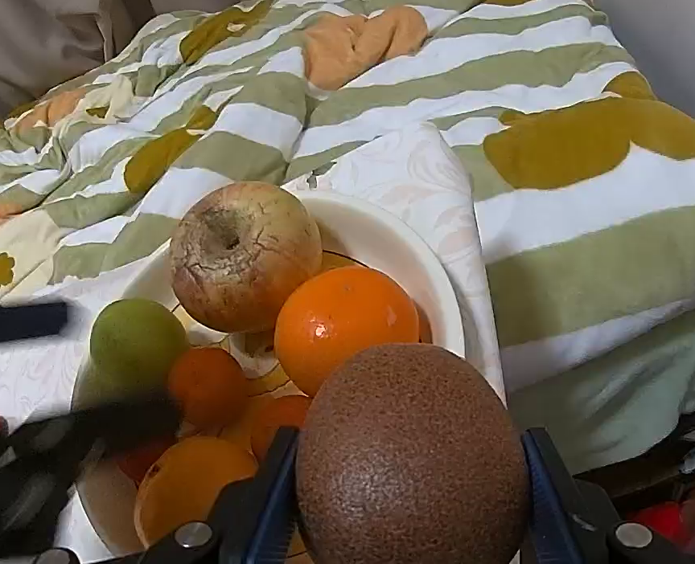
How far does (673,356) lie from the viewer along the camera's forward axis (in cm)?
40.4

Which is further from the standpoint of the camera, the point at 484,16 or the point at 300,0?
the point at 300,0

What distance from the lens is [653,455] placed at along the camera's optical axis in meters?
0.641

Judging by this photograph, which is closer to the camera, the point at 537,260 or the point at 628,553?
the point at 628,553

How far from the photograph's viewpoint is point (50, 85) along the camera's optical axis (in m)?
1.197

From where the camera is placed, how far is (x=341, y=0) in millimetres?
898

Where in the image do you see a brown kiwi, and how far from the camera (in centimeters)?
(412, 477), 8.8 centimeters

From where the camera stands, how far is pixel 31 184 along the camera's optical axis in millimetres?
858

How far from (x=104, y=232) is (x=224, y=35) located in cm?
56.6

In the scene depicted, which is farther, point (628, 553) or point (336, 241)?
point (336, 241)

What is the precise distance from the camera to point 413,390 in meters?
0.100

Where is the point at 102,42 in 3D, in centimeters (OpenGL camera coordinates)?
(-71.1, 68.0, -116.0)

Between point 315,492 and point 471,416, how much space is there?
0.036m

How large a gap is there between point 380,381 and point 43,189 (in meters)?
1.003

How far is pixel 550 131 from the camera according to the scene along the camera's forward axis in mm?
420

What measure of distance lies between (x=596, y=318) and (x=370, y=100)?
0.468 m

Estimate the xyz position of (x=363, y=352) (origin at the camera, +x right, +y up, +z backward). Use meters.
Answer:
(0.004, -0.017, -0.116)

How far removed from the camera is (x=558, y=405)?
1.466ft
